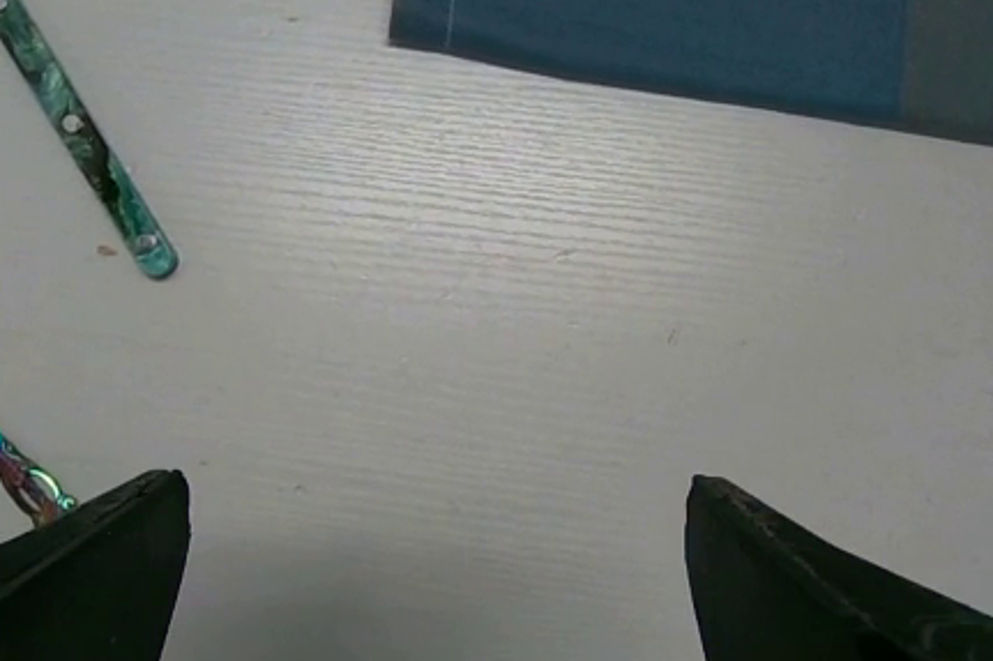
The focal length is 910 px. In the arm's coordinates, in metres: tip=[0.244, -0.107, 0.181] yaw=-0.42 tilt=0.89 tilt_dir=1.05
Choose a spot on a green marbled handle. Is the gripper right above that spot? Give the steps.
Green marbled handle: pixel (150, 247)
Going straight down, the gripper lands at: (392, 438)
Error right in the picture ≈ -0.082 m
Error up in the picture ≈ 0.066 m
Picture right, in the arm's axes = (cos(yaw), sin(yaw)) = (cos(-0.42), sin(-0.42)) = (0.913, -0.408)
Picture up, in the arm's axes = (-sin(yaw), cos(yaw)) = (0.408, 0.913)
Move = error right × picture right + error up × picture up = -0.082 × (0.913, -0.408) + 0.066 × (0.408, 0.913) = (-0.048, 0.094) m
Goal = tip + move = (0.244, -0.107) + (-0.048, 0.094) = (0.196, -0.013) m
Distance to move = √((-0.048)² + 0.094²) = 0.106 m
Lined up (within 0.02 m)? 0.106 ≥ 0.02, so no
